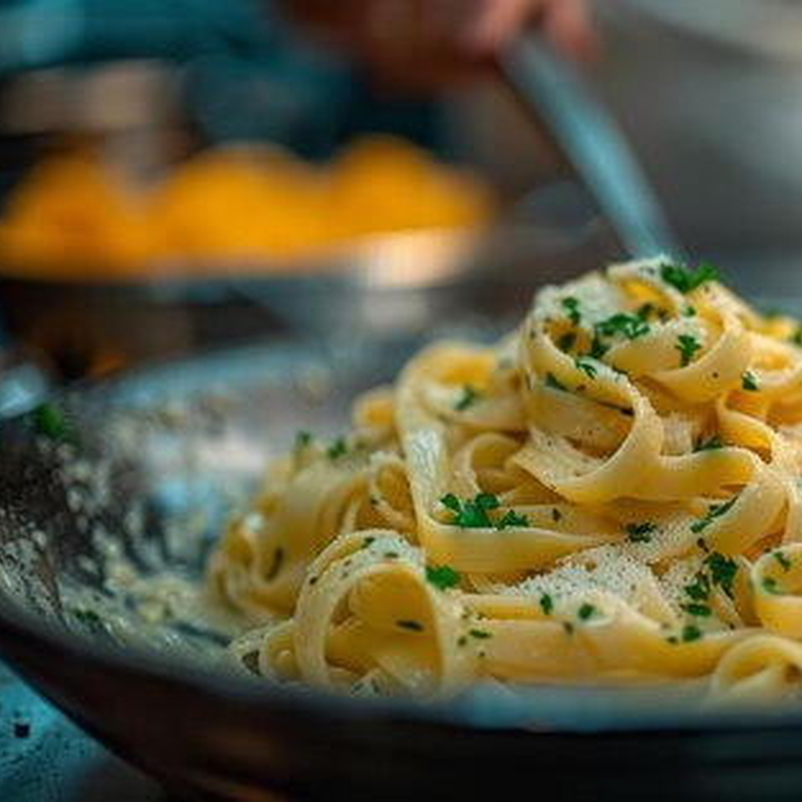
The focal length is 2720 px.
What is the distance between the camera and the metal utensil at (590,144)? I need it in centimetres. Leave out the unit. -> 80.7
